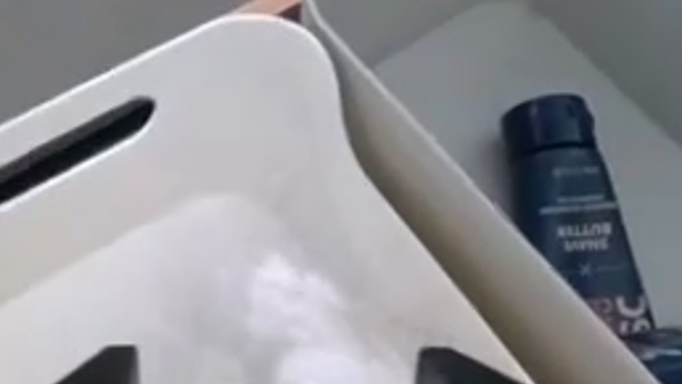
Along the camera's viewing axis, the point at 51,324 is 24.8 centimeters out.
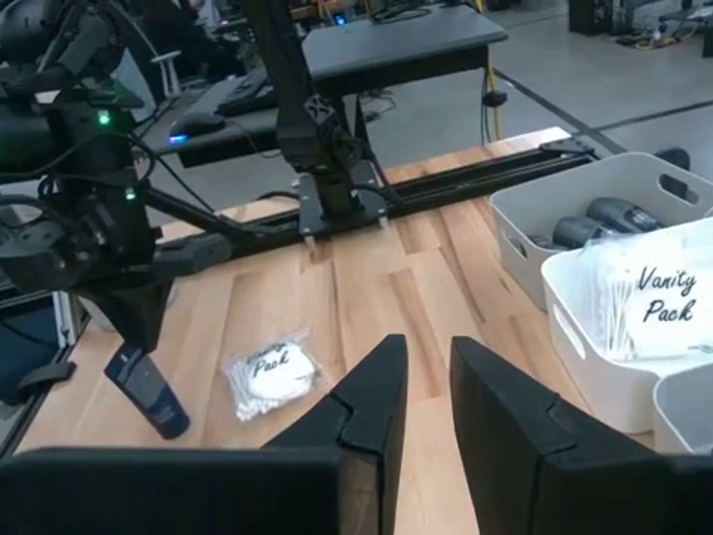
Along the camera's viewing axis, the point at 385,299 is 54.6 centimeters out.
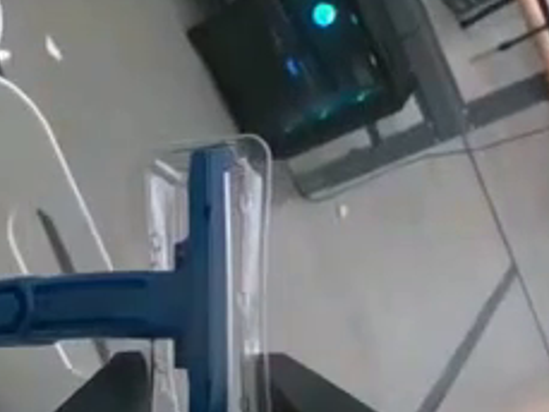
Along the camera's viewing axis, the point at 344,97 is 218.5 centimeters out.
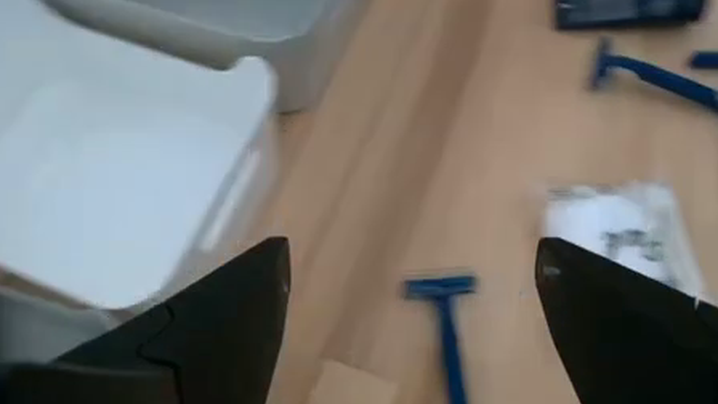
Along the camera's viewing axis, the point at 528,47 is 36.2 centimeters out.
